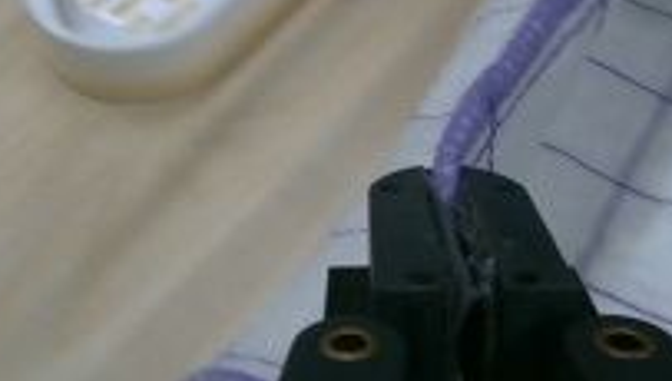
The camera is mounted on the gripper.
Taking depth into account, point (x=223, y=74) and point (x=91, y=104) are 4.4 cm apart.
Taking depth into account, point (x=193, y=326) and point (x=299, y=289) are 3.0 cm apart.
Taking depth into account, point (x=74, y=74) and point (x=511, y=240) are 18.8 cm apart.
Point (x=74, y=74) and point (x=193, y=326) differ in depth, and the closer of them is point (x=193, y=326).
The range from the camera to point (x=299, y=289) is 19.8 cm.
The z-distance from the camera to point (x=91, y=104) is 24.1 cm.
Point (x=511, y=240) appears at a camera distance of 8.7 cm.
